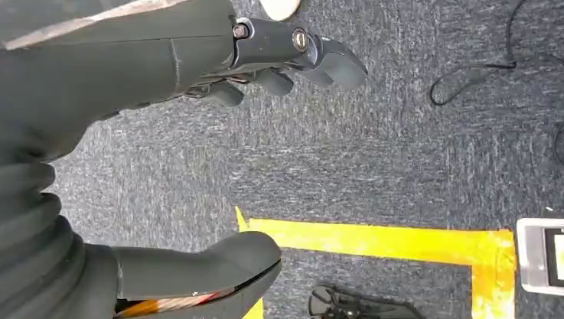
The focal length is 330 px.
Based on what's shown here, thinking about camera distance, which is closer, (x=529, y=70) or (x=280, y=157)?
(x=529, y=70)

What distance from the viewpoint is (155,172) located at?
0.909m

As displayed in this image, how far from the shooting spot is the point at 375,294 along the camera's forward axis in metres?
0.612

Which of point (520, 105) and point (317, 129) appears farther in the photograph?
point (317, 129)

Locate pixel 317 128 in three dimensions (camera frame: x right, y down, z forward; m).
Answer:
(0.070, -0.063, 0.659)

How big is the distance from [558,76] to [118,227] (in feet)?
3.580

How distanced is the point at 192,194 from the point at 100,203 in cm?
40.3

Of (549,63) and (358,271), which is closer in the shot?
(549,63)

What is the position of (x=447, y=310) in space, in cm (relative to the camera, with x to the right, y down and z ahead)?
(28.2, 25.7, 55.5)

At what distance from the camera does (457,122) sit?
1.767 ft

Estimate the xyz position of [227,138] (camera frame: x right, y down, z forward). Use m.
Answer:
(-0.129, -0.049, 0.776)

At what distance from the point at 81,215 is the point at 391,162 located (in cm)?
101.2

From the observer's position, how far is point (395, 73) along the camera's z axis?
1.910 feet

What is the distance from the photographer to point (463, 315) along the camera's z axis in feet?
1.787

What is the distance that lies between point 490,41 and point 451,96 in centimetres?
9.9

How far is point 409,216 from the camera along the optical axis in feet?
1.900

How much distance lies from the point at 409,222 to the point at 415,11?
0.369 meters

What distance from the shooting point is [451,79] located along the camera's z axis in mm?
541

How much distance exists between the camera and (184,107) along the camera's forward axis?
0.849 m

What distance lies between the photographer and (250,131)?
0.742m

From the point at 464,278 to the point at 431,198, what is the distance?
140 millimetres
